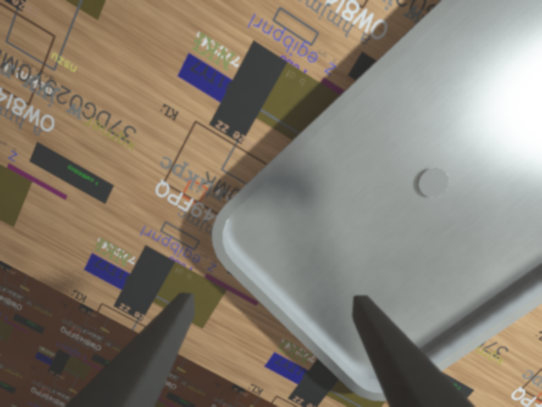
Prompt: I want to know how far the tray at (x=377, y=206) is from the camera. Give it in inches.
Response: Maybe 8.1 in.

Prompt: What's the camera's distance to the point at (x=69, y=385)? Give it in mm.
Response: Somewhere near 1352 mm.

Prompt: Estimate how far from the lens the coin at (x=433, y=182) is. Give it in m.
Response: Approximately 0.198 m.

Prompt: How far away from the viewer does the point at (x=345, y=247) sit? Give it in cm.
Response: It's about 21.3 cm away.

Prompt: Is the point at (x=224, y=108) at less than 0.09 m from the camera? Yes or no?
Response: No.

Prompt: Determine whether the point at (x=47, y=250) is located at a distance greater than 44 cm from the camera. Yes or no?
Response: No.

